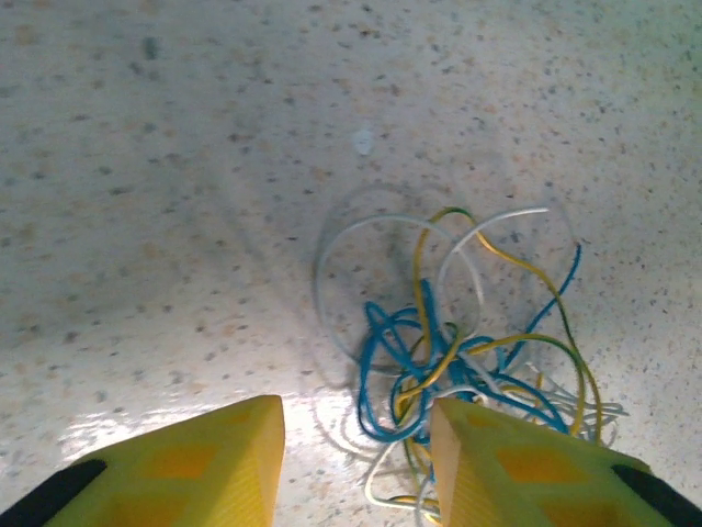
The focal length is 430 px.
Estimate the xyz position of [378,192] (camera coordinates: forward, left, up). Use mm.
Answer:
(139, -9, 23)

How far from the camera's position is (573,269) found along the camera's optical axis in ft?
0.572

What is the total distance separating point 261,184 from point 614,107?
15.2 cm

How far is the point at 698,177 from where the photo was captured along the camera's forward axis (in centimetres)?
20.5

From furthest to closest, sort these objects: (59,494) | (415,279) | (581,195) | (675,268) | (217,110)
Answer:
1. (675,268)
2. (581,195)
3. (415,279)
4. (217,110)
5. (59,494)

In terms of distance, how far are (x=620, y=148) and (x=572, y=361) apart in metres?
0.095

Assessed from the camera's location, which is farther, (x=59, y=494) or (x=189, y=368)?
(x=189, y=368)

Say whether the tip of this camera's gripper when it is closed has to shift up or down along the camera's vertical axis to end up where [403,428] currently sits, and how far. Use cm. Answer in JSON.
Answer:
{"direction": "down", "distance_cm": 2.3}

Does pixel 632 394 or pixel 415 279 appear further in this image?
pixel 632 394

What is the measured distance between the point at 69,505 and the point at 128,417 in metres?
0.069

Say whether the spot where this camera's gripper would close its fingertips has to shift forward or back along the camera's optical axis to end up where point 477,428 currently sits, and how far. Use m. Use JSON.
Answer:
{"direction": "back", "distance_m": 0.018}

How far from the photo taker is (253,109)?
121 mm

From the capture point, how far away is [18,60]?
0.323 ft

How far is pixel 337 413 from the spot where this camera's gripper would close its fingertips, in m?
0.055

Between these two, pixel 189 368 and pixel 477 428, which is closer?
pixel 477 428

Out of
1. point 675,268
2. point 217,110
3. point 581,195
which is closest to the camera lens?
point 217,110

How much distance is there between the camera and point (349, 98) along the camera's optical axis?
0.131 meters

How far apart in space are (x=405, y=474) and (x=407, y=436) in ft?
0.087

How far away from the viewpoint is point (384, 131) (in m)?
0.137

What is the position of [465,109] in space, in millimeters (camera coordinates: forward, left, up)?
(148, -40, 53)

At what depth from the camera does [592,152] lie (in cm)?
17.5

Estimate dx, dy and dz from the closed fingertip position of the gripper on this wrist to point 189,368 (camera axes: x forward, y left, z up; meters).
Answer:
(0.030, 0.048, 0.004)

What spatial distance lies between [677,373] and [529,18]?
0.636 feet

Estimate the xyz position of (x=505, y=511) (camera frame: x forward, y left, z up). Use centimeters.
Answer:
(5.4, -2.0, -3.2)

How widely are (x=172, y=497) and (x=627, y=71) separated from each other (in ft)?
0.706

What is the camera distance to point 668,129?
19.2 centimetres

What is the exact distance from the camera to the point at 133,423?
120mm
